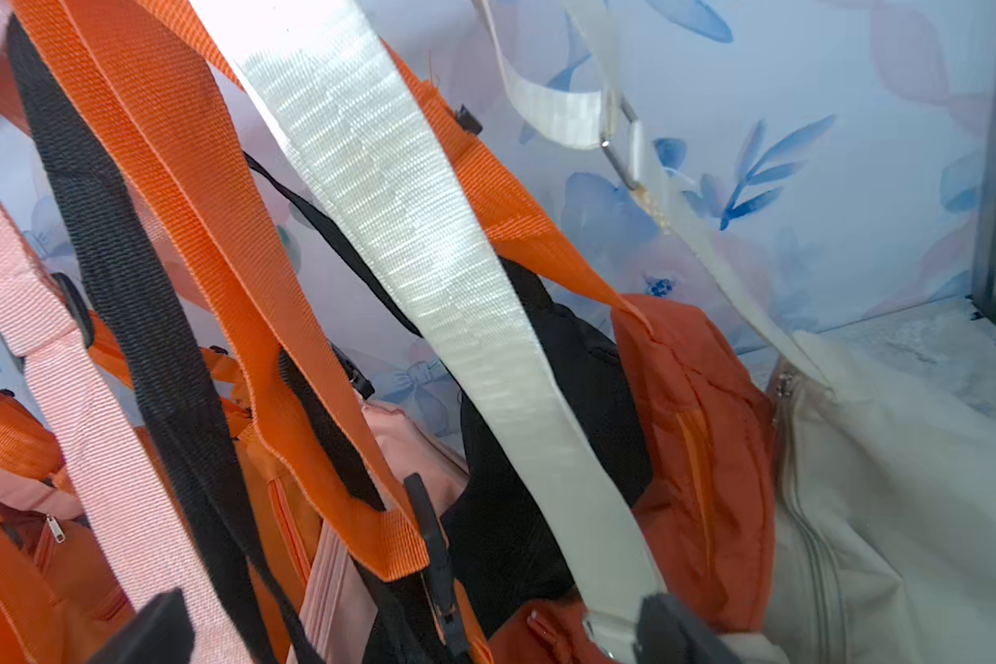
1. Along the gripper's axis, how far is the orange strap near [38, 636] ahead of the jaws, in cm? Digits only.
11
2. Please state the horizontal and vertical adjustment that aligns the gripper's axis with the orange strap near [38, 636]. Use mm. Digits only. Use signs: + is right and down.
[-189, 162]
